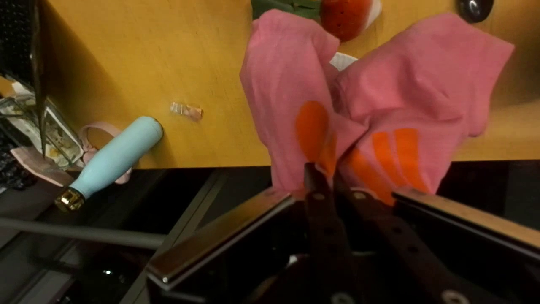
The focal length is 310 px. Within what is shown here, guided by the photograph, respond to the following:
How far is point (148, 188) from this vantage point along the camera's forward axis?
72.61 inches

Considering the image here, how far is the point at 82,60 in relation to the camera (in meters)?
0.700

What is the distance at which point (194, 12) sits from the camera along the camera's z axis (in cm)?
53.3

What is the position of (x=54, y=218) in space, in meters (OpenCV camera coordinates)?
(-1.018, 0.311, 1.465)

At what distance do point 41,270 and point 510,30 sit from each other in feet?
5.471

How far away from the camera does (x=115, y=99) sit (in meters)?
0.740

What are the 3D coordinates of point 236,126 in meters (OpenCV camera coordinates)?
(-0.071, -0.054, 0.652)

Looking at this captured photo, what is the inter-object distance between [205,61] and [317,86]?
46.5 centimetres

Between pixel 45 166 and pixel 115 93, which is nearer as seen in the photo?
pixel 115 93

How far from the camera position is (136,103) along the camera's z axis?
721 millimetres

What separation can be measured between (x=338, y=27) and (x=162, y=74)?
15.53 inches

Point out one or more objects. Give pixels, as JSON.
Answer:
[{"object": "pink shirt", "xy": [379, 97]}]

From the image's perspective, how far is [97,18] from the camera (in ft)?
2.022

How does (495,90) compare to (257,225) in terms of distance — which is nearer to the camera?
(257,225)

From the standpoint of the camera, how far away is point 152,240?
0.736m

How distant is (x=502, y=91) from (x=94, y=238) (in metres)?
0.951

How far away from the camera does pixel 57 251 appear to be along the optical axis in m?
1.349

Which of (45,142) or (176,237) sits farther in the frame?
(45,142)
